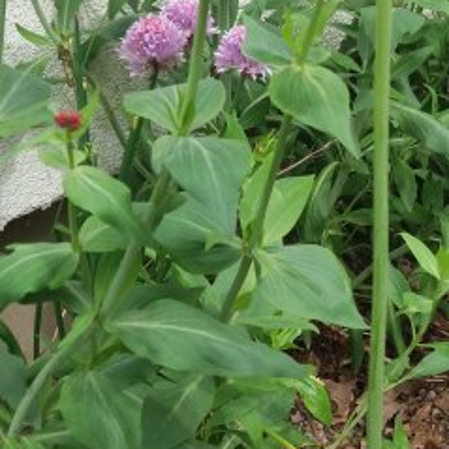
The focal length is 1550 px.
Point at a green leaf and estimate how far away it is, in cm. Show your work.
Pixel: (198, 342)
Endpoints: (113, 320), (305, 371)
Size in pixels = √((305 - 113)² + (371 - 320)²) = 199 px
True size ≈ 8.6 cm
Depth = focal length × true size / size in pixels = 1550 × 8.6 / 199 = 67.0 cm
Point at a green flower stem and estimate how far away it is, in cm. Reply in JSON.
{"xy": [376, 333], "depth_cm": 64.6}
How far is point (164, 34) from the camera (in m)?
0.815
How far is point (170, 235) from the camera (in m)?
0.710
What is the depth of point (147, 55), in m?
0.828
